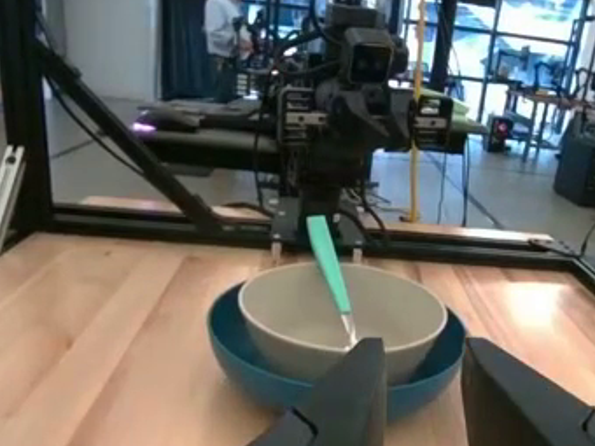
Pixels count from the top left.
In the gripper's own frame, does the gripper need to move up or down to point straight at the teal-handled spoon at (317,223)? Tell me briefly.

Move the gripper down.

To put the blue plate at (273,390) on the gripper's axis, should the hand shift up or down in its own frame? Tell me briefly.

Move the gripper down.

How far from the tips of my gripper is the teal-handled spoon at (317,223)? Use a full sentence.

The teal-handled spoon at (317,223) lies roughly 44.8 centimeters from the fingertips.

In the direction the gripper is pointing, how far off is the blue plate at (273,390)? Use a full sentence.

For the fingertips to be even with the blue plate at (273,390), the arm must advance 23.9 centimeters.

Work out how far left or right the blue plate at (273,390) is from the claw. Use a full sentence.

Relative to the jaws, the side-to-side position of the blue plate at (273,390) is 8.4 centimeters to the left.

